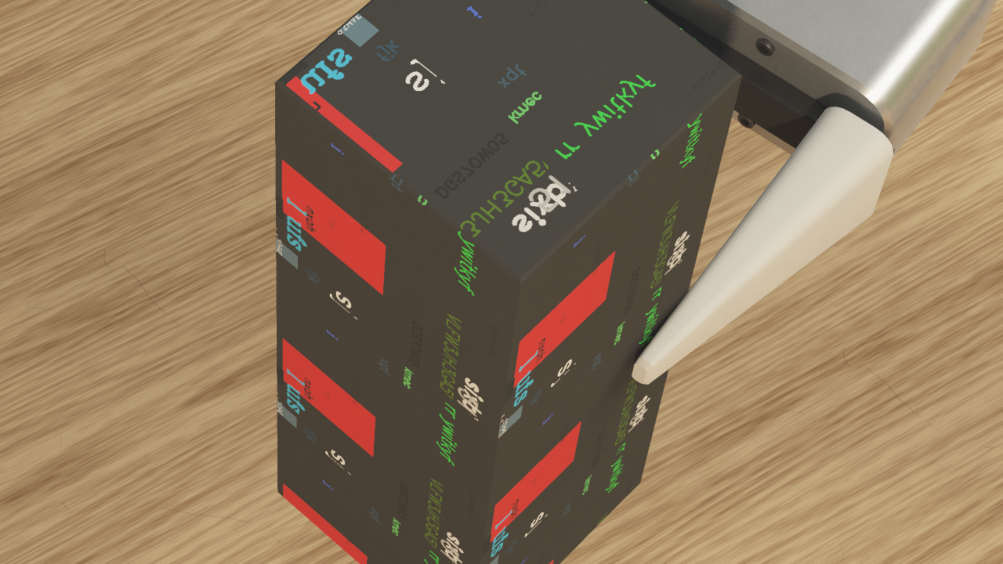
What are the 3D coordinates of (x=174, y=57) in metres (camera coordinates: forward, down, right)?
(1.190, -0.092, -0.134)

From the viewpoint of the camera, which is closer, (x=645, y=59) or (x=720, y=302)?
(x=645, y=59)

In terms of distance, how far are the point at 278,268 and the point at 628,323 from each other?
3.21 inches

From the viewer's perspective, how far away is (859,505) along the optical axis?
1039 millimetres

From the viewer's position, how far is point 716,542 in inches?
40.51

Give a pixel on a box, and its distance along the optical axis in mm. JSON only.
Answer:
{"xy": [483, 267], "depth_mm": 589}

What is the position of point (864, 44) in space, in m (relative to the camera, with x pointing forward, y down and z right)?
(0.710, -0.058, 0.089)

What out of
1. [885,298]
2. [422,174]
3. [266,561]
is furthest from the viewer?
[885,298]

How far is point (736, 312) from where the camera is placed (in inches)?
27.67

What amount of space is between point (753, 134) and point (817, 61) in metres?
0.453

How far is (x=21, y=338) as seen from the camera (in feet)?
3.580

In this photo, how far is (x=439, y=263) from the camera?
1.977 ft

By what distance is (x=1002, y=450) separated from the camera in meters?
1.056

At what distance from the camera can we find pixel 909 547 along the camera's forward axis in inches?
40.45

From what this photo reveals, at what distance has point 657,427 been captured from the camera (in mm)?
1063

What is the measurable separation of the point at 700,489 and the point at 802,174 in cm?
36.1

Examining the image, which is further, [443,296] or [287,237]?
[287,237]

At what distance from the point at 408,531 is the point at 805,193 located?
13.1 centimetres
